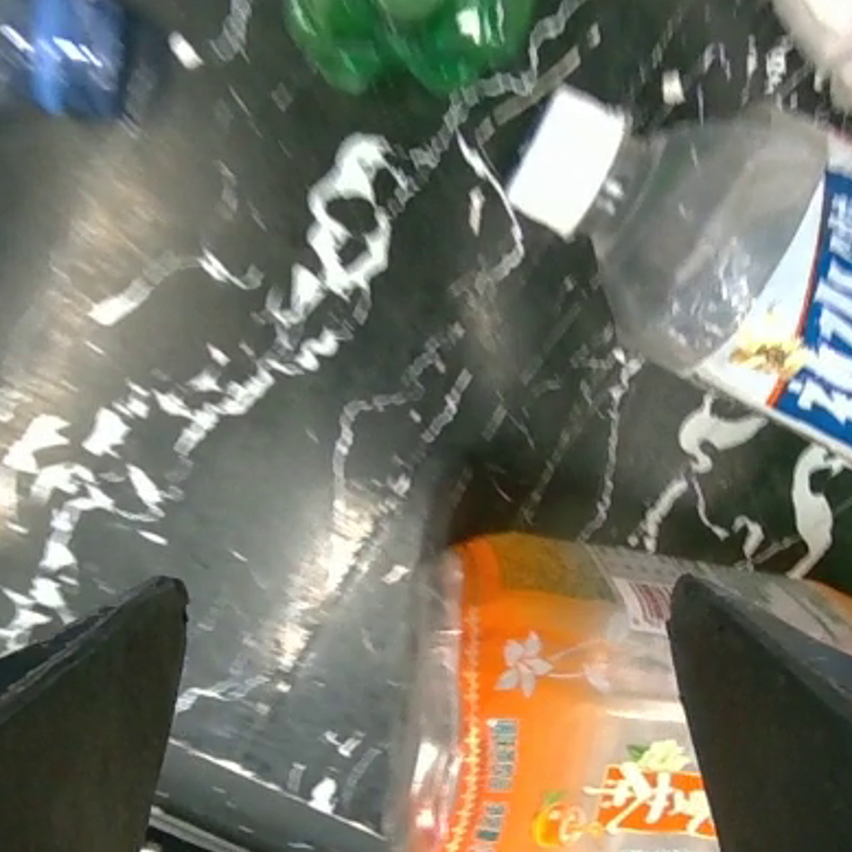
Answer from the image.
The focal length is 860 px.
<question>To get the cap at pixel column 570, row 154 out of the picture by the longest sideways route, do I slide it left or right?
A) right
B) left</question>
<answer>B)</answer>
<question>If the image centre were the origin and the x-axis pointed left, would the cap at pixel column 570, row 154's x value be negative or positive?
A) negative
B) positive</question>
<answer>A)</answer>
